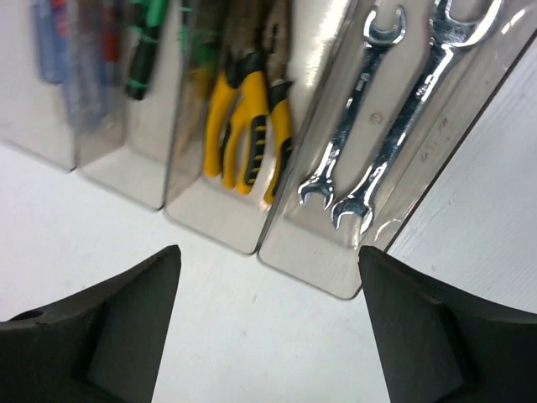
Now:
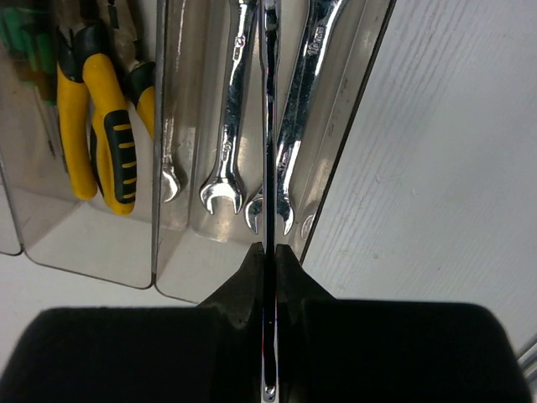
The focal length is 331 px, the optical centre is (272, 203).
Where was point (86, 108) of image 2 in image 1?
[230, 108]
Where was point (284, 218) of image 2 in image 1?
[362, 220]
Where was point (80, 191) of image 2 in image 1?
[209, 170]
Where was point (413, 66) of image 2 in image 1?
[502, 116]
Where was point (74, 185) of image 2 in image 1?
[206, 165]
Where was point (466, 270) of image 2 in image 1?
[514, 295]
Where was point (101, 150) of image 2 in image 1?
[233, 142]
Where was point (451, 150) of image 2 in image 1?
[521, 189]
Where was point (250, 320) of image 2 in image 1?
on the gripper
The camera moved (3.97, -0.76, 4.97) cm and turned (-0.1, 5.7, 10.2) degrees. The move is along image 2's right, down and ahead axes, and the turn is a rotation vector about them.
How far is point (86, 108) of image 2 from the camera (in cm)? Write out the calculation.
Same point in image 1: (230, 108)
Lens distortion: small
Corrected for the turn = (230, 108) rotated by (0.1, -5.7, -10.2) degrees = (179, 118)
Disparity in x = 179 - 86 = 93 px
Pixels from centre = 179 - 272 = -93 px
Depth = (focal length * move right - pixels from centre * move ahead) / disparity = (331 * 3.97 - (-93) * 4.97) / 93 = (1314.07 - (-462.21)) / 93 = 1776.28 / 93 = 19.1 cm
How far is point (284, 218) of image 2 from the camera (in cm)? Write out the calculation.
Same point in image 1: (362, 220)
Lens distortion: small
Corrected for the turn = (362, 220) rotated by (0.1, -5.7, -10.2) degrees = (329, 206)
Disparity in x = 329 - 284 = 45 px
Pixels from centre = 329 - 272 = 57 px
Depth = (focal length * move right - pixels from centre * move ahead) / disparity = (331 * 3.97 - 57 * 4.97) / 45 = (1314.07 - 283.29) / 45 = 1030.78 / 45 = 22.9 cm
